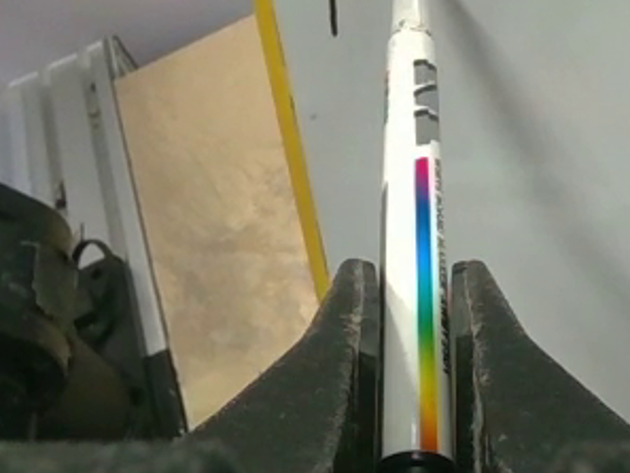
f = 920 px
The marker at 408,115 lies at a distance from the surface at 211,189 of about 375 mm.
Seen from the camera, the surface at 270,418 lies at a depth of 86 mm.
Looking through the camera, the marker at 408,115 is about 170 mm away.
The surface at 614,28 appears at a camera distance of 203 mm.
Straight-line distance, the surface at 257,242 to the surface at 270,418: 414 mm.
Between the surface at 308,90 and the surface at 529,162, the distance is 70 mm.
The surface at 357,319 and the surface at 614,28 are 122 mm apart.
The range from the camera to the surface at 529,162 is 238 mm.
